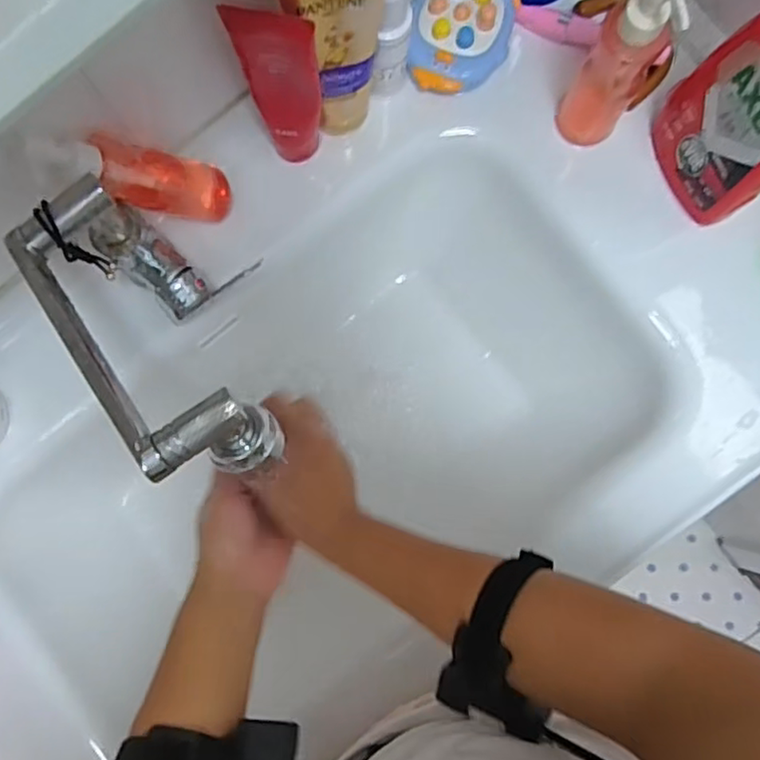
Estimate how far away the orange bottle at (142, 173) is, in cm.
47.8
